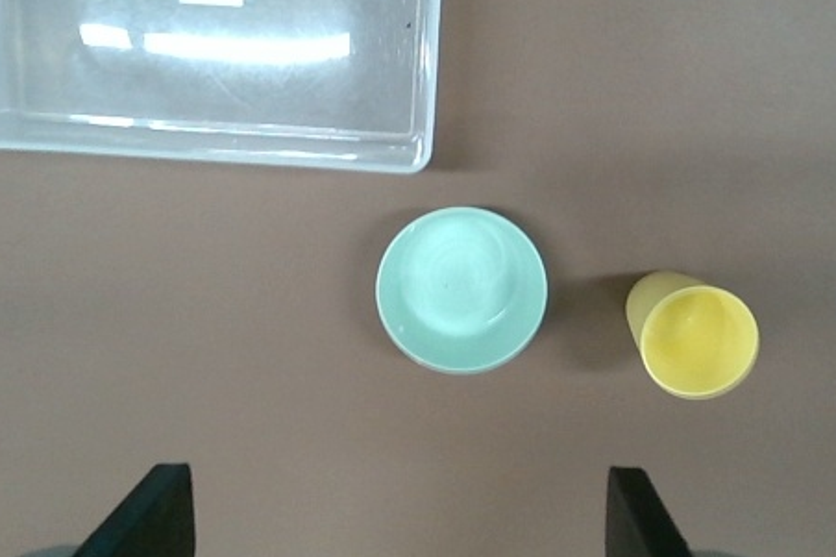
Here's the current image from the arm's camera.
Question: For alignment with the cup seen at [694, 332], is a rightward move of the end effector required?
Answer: Yes.

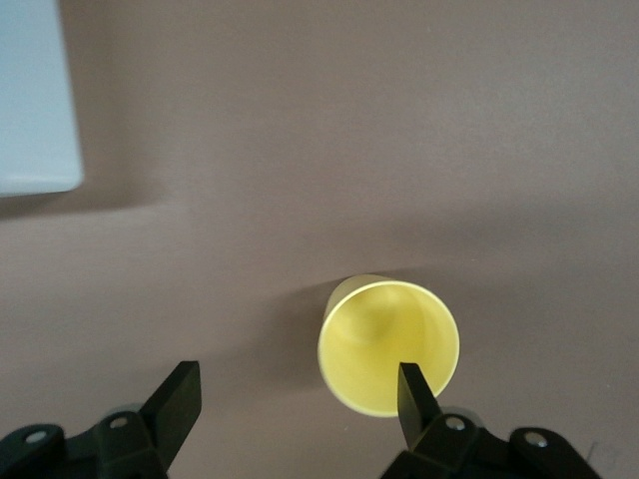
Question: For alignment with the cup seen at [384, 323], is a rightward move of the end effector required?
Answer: Yes.

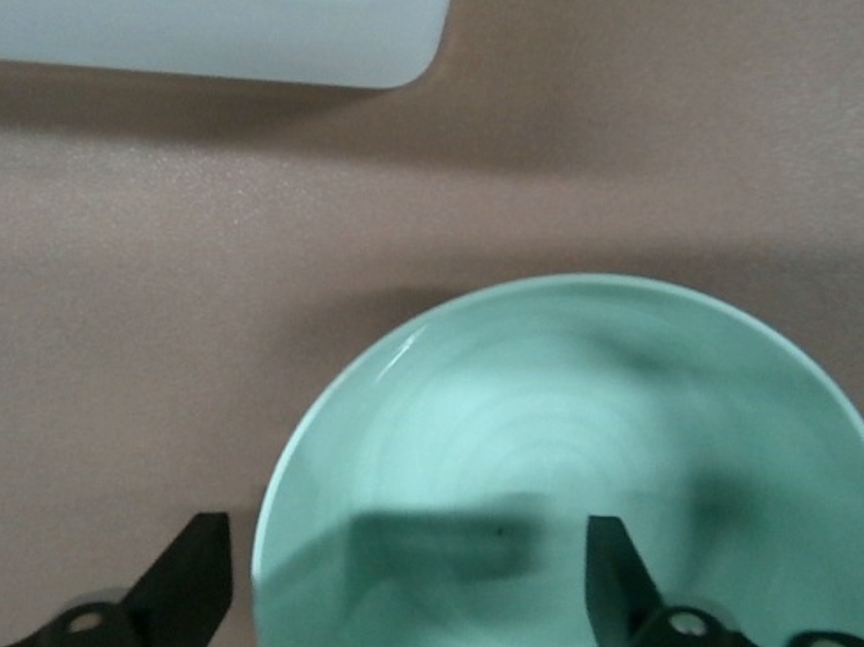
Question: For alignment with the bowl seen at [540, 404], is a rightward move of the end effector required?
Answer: Yes.

